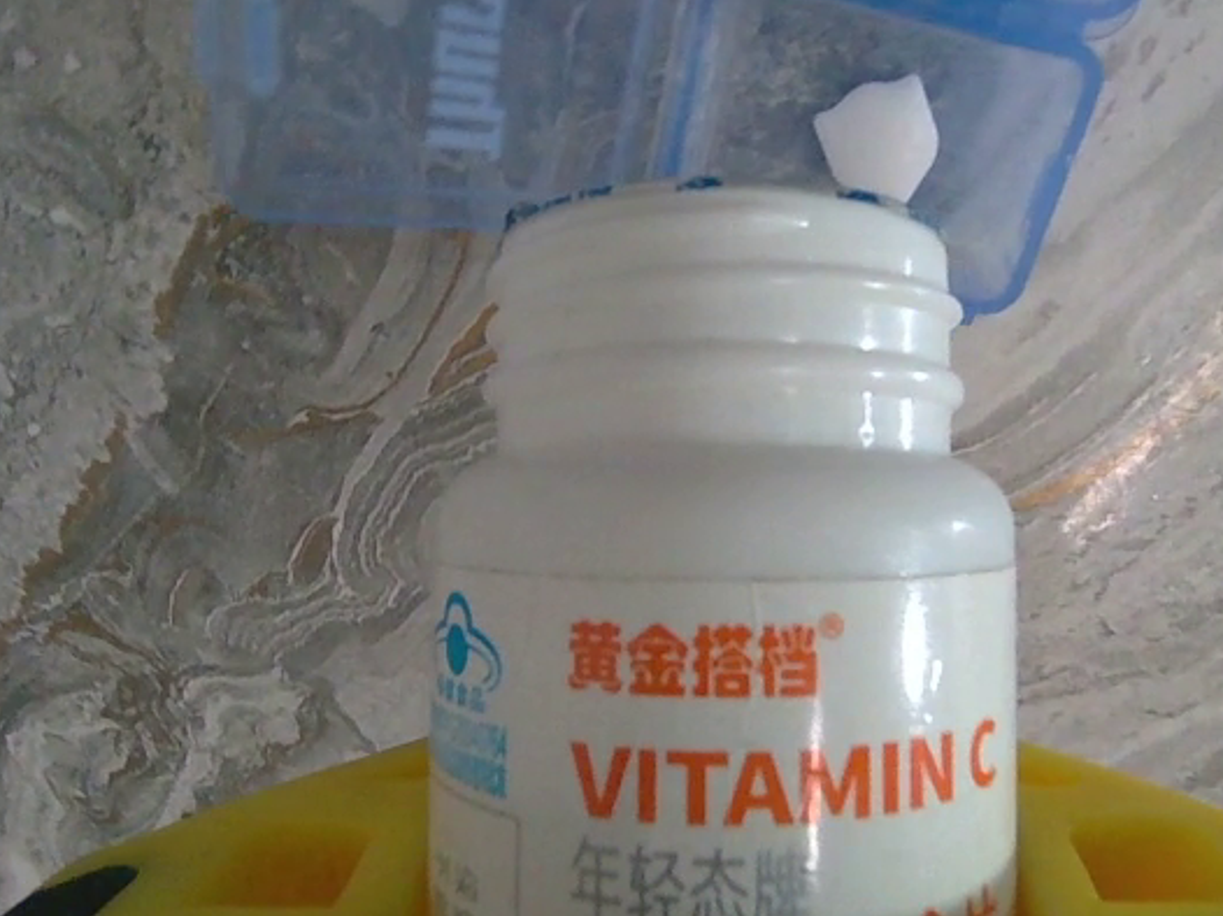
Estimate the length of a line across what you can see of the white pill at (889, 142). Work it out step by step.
True span: about 1.3 cm
Opposite edges: (827, 162), (935, 128)
Apparent span = sqrt((935 - 827)^2 + (162 - 128)^2) = 113 px
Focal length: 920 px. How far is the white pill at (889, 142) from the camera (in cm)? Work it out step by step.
Distance = focal length * true span / apparent span = 920 * 1.3 / 113 = 10.6 cm
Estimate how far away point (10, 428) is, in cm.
14.8
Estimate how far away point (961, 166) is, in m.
0.108
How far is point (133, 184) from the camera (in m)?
0.126
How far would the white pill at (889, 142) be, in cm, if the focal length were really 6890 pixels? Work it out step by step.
Distance = focal length * true span / apparent span = 6890 * 1.3 / 113 = 79.3 cm
